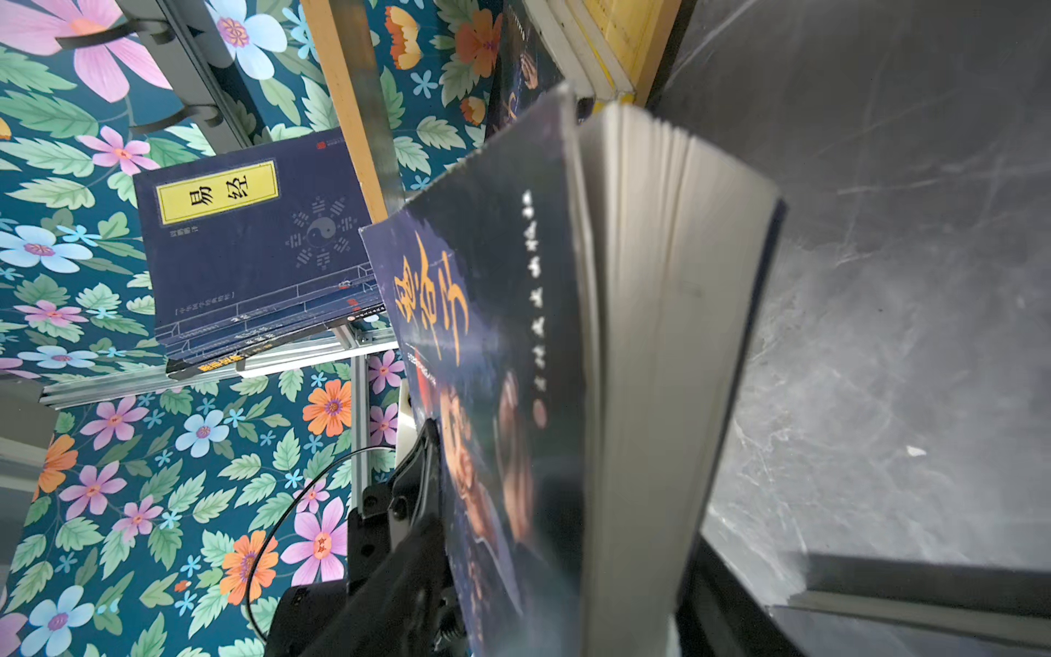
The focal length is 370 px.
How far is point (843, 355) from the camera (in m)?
0.167
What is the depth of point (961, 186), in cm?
12.0
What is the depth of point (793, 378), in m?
0.194
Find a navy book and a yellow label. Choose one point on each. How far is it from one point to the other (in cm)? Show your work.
Navy book: pixel (253, 217), depth ~ 30.1 cm
Yellow label: pixel (209, 195), depth ~ 30.3 cm
Offset across the image ~ 4.2 cm
Depth offset = 30.3 - 30.1 = 0.2 cm
Total distance = sqrt(offset across the image**2 + depth offset**2) = sqrt(4.2**2 + 0.2**2) = 4.2 cm
